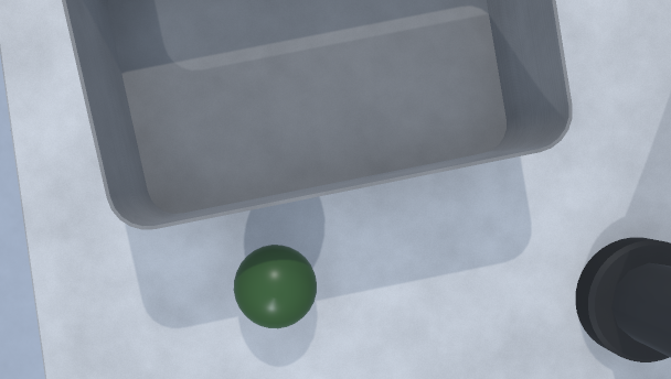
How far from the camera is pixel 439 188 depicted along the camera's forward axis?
0.404 metres

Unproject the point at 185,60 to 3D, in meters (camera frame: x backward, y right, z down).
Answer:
(-0.379, -0.106, -0.091)

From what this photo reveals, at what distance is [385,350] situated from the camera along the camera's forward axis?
1.329 ft

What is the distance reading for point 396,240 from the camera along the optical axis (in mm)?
403

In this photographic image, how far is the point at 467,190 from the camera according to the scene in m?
0.406

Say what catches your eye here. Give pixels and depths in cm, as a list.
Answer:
- ball (275, 287): 33.8 cm
- bin (307, 67): 38.8 cm

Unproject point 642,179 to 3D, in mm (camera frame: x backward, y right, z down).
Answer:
(-420, 227, -7)

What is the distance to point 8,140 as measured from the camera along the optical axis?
1.114 metres

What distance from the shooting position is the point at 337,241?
398 millimetres

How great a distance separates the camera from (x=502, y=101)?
403mm

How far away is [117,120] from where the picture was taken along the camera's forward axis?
0.340 meters
